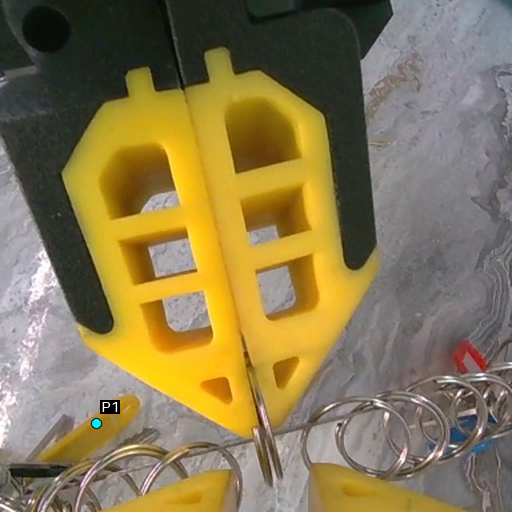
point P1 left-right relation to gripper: Left.
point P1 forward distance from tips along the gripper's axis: 10 cm.
